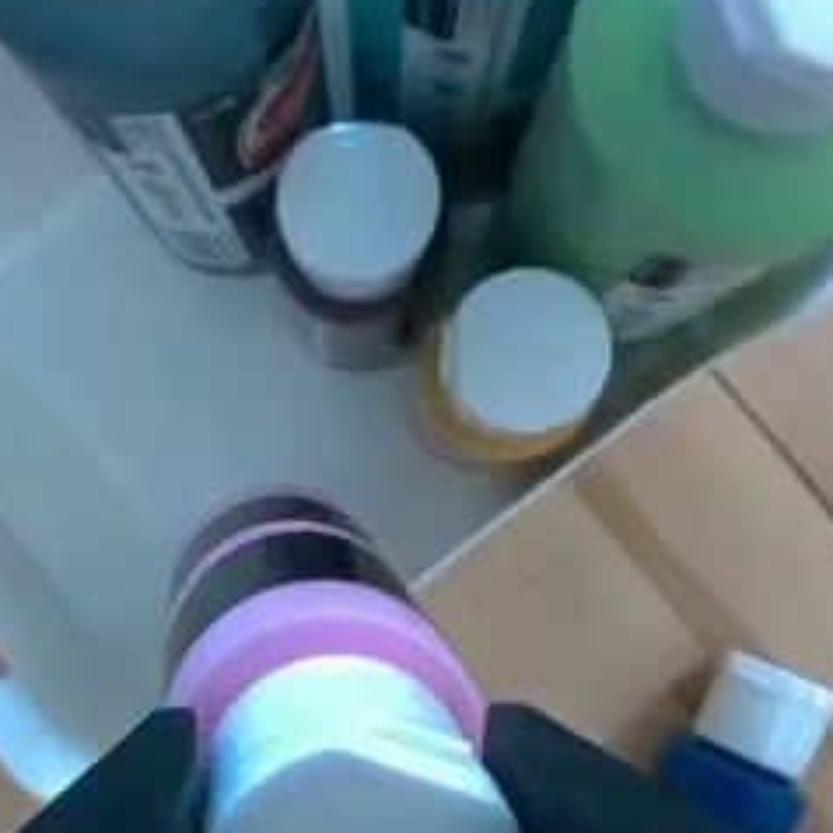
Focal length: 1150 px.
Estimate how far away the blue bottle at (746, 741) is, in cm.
25.5
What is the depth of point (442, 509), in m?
0.285
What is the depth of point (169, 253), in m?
0.290
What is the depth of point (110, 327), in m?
0.292
